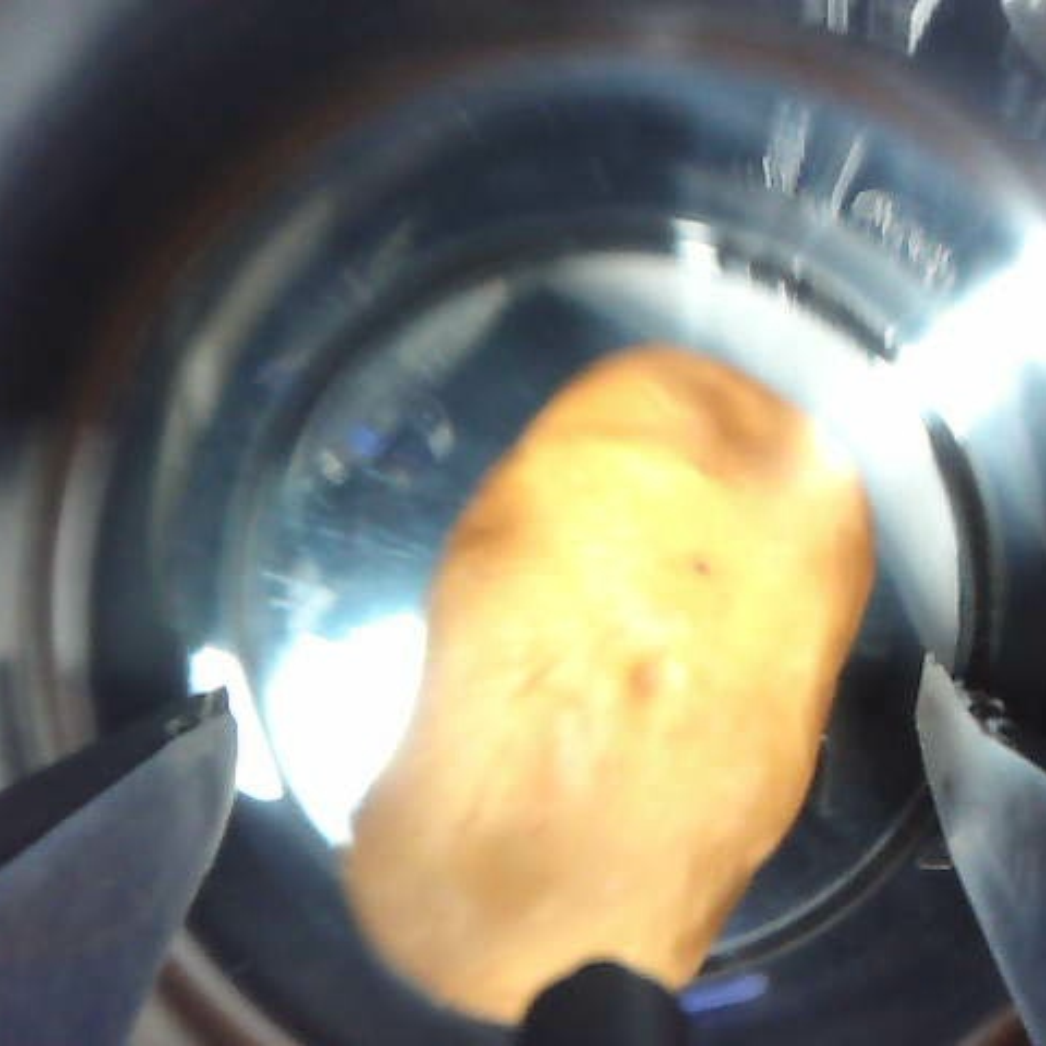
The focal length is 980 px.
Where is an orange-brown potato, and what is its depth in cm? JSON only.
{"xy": [624, 700], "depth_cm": 11.3}
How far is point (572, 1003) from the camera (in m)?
0.092
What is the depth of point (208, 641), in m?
0.176
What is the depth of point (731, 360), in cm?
17.9
